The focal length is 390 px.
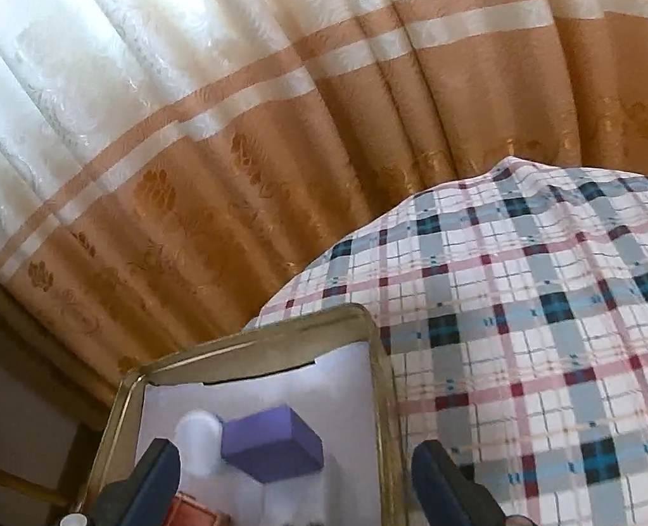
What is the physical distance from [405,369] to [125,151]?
54.6 centimetres

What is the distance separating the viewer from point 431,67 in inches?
16.74

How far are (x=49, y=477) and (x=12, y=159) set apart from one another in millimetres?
1114

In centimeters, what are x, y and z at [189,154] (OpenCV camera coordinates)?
(-21.8, -18.9, 60.7)

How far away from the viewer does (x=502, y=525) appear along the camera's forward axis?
0.208 feet

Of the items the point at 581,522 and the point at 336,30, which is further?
the point at 336,30

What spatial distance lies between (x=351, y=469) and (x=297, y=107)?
1.458ft

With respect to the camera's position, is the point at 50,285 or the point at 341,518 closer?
the point at 341,518

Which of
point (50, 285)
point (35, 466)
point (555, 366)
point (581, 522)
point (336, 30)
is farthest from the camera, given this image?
point (35, 466)

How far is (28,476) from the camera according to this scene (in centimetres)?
88.3

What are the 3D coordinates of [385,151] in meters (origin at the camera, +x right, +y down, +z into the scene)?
(0.085, -0.157, 0.523)

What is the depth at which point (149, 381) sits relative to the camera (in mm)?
277

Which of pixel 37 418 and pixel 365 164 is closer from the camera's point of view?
pixel 365 164

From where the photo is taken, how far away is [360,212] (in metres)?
0.574

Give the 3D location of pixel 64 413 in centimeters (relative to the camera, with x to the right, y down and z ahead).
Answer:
(-91.4, 49.0, 106.7)

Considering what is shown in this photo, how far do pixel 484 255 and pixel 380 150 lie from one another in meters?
0.287

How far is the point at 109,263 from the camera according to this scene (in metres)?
0.673

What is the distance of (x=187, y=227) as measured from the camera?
0.657 metres

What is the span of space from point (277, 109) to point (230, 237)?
0.284m

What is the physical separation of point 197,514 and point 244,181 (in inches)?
17.43

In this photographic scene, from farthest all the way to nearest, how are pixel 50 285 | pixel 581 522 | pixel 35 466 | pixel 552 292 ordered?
pixel 35 466
pixel 50 285
pixel 552 292
pixel 581 522

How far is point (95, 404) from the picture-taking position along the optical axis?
3.592 ft

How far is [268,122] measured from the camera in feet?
1.759
